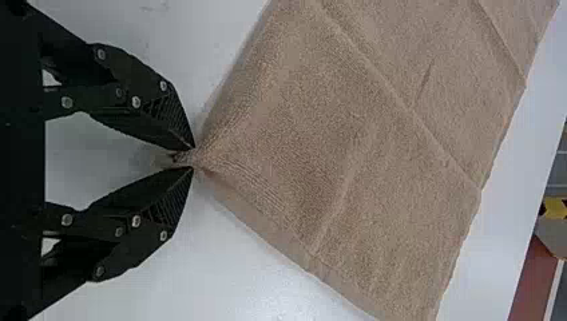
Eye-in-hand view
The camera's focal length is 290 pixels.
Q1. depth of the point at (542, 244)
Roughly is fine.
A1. 212 centimeters.

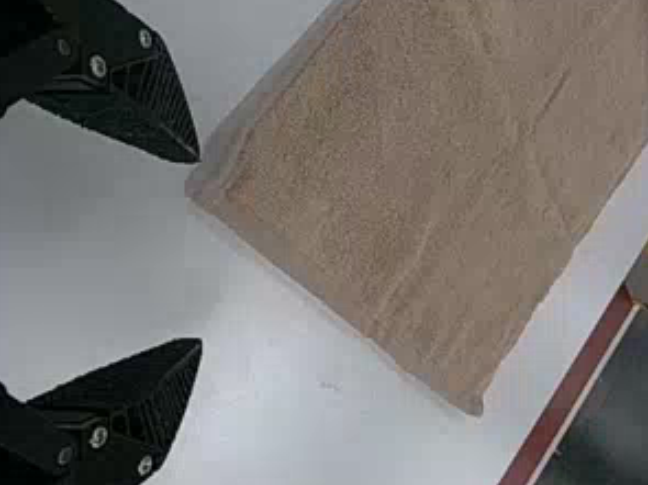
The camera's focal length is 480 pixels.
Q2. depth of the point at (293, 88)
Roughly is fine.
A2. 24 centimeters.

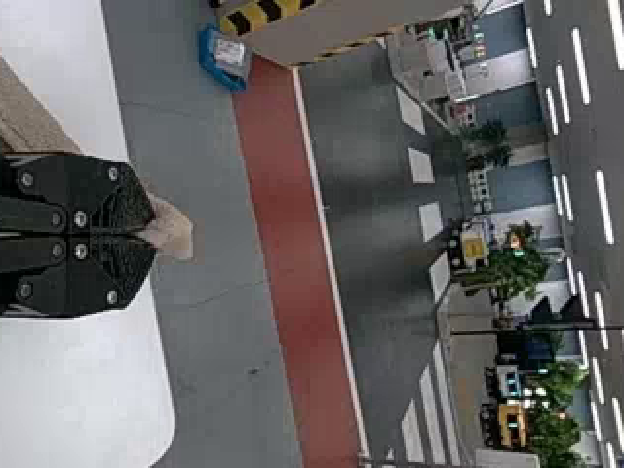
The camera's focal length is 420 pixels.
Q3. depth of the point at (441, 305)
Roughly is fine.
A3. 678 centimeters.

